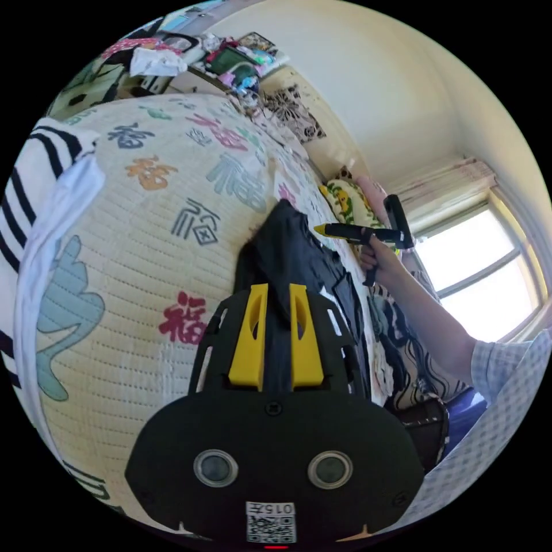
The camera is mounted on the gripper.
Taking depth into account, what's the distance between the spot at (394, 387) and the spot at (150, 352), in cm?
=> That's roughly 94.8 cm.
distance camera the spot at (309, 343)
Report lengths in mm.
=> Around 75 mm.
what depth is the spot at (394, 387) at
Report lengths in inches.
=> Depth: 22.5 in.
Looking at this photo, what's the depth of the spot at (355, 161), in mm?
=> About 1519 mm.
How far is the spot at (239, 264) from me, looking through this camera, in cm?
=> Roughly 21.2 cm from the viewpoint.
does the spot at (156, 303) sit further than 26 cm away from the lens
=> No.
